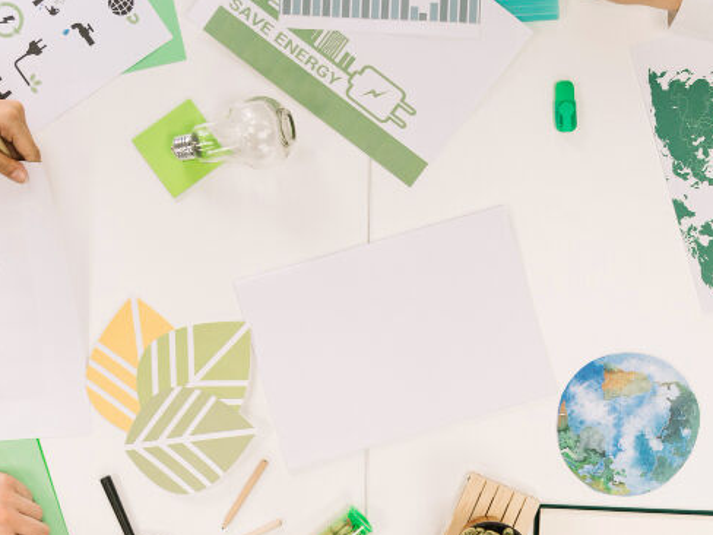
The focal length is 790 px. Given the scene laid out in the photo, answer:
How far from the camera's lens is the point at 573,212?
1102mm

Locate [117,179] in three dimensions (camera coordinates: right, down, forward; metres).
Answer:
(-0.33, -0.12, 1.10)

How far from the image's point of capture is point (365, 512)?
3.70ft

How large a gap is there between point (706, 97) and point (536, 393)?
476 mm

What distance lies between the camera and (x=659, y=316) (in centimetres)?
111

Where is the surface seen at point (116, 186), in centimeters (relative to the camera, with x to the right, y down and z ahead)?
(-33, -11, 110)

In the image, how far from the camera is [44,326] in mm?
1102

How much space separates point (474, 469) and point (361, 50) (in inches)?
23.9

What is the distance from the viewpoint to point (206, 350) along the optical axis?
1108 mm

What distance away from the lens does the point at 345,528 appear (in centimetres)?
111

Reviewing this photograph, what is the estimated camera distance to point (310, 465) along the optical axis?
1115 mm

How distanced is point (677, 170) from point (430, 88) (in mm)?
361

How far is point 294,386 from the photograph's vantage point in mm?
1108

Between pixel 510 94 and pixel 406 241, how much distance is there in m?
0.25

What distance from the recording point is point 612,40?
43.0 inches

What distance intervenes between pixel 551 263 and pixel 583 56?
0.29 meters

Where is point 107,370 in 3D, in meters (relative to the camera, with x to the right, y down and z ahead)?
(-0.34, 0.14, 1.11)

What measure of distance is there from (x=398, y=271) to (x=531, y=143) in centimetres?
26
